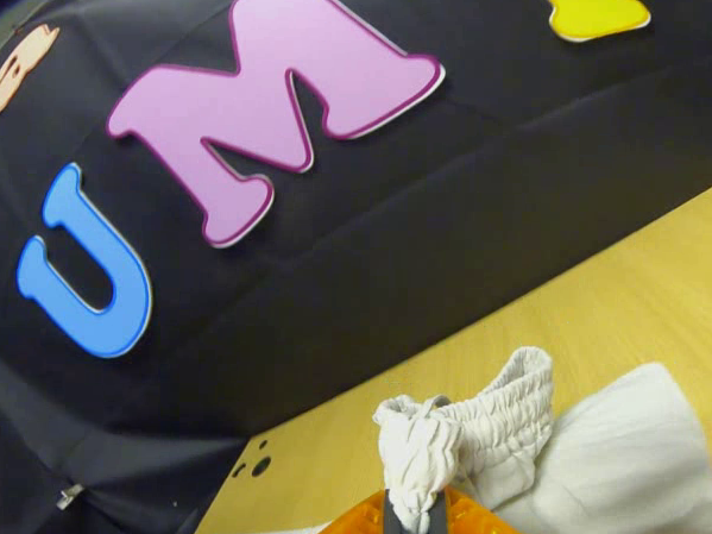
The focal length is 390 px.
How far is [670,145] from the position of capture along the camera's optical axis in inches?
14.82

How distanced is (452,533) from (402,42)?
0.455 metres

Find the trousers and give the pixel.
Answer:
[634, 495]

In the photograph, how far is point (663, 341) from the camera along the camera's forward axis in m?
0.240

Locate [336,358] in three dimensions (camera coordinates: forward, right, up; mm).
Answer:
(552, -30, -154)

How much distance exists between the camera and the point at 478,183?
42.4cm

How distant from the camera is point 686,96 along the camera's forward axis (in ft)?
1.099

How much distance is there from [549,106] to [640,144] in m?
0.151

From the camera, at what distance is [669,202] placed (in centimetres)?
41.7

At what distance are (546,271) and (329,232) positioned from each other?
0.297 meters

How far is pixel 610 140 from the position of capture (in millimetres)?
385

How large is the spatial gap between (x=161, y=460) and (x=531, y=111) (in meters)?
0.981

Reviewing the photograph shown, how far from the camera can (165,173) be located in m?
0.422

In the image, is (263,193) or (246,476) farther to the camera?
(246,476)

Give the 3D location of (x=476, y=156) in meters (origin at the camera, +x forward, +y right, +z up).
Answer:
(0.407, 0.132, 0.149)

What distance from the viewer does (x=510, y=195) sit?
43.0cm

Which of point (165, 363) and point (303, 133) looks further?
point (165, 363)

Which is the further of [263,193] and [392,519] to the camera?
[263,193]
